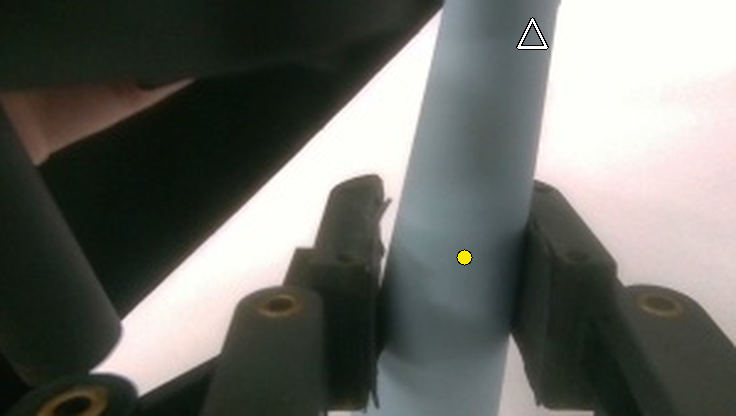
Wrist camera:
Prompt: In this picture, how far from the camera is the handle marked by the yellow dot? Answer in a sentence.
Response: It's roughly 0.081 m from the lens.

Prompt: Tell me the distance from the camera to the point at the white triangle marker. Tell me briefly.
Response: Close to 0.077 m.

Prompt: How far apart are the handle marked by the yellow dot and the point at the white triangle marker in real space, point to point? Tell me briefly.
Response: Approximately 0.035 m.

